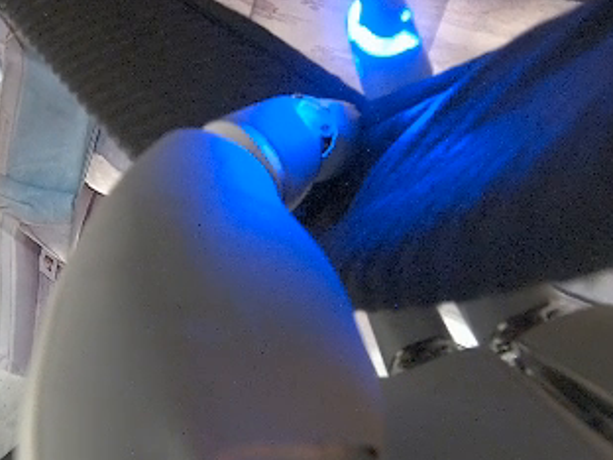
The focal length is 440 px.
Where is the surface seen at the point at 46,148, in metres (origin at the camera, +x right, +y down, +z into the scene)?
(-0.470, -0.136, 0.730)

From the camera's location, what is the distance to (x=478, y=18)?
0.538 m

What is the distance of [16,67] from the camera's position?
0.740 m

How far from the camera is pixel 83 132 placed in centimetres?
68.4

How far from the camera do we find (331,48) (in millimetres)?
592

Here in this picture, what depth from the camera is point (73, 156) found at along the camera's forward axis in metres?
0.702

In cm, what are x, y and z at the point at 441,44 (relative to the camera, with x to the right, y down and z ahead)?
(14.7, -19.3, 55.4)

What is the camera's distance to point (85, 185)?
0.690 m

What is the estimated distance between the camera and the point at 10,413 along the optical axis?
1290 millimetres

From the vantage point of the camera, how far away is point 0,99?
76.4 cm
